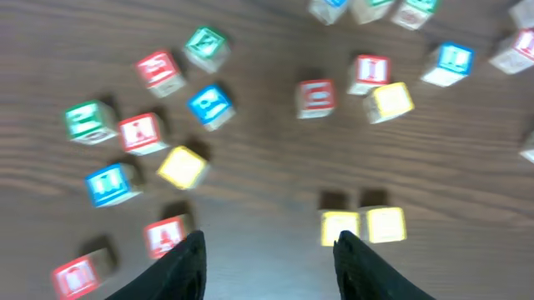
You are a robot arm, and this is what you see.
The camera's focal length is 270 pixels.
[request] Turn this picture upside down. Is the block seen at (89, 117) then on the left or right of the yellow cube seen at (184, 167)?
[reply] right
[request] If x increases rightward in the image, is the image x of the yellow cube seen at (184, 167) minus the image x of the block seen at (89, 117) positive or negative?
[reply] positive
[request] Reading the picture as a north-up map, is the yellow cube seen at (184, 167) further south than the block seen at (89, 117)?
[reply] yes
